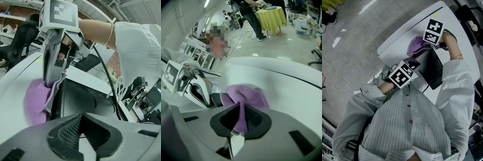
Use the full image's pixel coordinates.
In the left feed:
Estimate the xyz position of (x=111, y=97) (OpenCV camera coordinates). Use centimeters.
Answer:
(15.0, 8.1, 27.5)

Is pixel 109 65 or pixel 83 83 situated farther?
pixel 109 65

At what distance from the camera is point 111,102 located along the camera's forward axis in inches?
9.36

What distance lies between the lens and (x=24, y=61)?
250 millimetres

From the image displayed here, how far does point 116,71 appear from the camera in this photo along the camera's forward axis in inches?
112.40

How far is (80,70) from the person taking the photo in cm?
57.5

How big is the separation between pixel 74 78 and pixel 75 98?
26.0 cm

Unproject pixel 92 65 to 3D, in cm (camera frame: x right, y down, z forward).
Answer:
(19.5, -24.3, 96.6)

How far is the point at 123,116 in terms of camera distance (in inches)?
7.78

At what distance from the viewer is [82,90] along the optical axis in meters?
0.196

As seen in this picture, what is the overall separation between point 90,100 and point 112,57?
2751mm

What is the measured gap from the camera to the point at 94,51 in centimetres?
148.0

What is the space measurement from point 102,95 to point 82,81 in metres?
0.210

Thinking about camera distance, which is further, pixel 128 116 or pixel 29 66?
pixel 128 116

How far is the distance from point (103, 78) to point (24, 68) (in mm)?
2249

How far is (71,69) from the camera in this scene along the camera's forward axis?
1.599ft

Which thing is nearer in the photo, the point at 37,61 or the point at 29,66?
the point at 29,66

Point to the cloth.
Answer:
[37,101]
